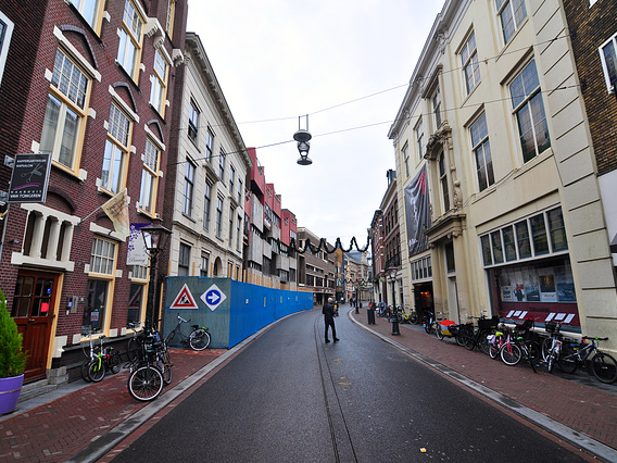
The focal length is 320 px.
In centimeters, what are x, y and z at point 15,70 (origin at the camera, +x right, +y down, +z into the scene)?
(-575, -317, 635)

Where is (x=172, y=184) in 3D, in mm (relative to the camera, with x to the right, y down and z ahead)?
(-6018, -2082, 14272)

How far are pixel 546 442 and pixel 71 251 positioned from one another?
974cm

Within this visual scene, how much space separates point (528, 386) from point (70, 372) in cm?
1008

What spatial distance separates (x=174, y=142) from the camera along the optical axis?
14.7 metres

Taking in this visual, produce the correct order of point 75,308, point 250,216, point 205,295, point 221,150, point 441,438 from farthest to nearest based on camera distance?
point 250,216
point 221,150
point 205,295
point 75,308
point 441,438

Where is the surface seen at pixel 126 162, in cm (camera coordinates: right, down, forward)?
(-602, -228, 1070)

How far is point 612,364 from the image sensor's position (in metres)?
6.77

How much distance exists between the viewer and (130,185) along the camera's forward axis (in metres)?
10.8

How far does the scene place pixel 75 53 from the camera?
8070mm

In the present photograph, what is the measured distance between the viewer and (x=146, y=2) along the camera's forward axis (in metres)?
12.3

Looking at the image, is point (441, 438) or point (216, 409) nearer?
point (441, 438)

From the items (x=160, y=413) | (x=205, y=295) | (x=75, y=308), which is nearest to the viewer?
(x=160, y=413)

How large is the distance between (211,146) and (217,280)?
10.6 meters

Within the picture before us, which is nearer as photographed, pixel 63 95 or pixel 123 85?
pixel 63 95

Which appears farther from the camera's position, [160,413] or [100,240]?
[100,240]

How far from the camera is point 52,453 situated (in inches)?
157

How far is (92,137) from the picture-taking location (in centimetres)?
875

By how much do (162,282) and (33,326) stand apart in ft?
20.3

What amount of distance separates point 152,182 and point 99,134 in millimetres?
3925

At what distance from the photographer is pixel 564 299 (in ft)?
28.9

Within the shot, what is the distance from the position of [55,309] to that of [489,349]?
11.9 metres

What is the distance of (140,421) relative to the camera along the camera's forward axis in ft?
16.5
